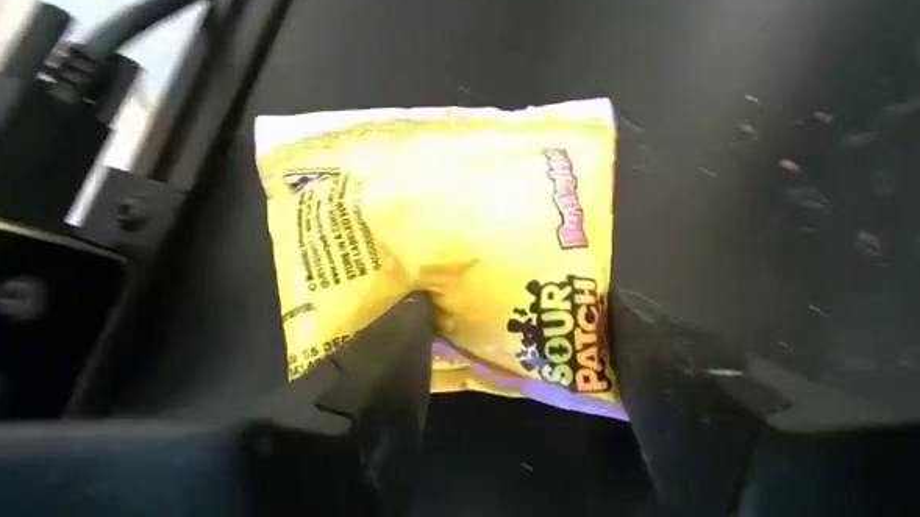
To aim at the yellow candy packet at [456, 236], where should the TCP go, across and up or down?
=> left 1.3 centimetres, up 1.7 centimetres
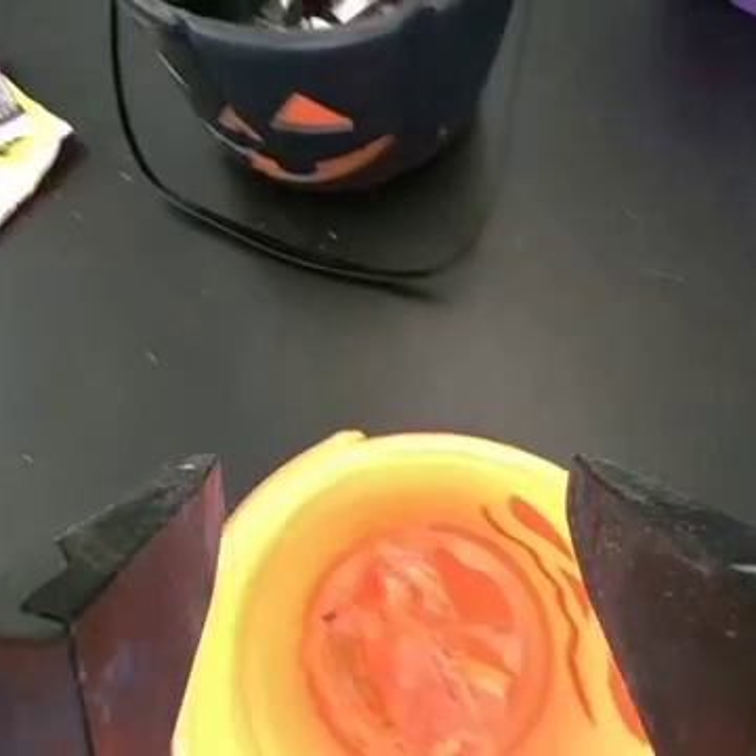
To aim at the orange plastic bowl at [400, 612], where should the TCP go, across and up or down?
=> right 1.7 centimetres, down 14.0 centimetres
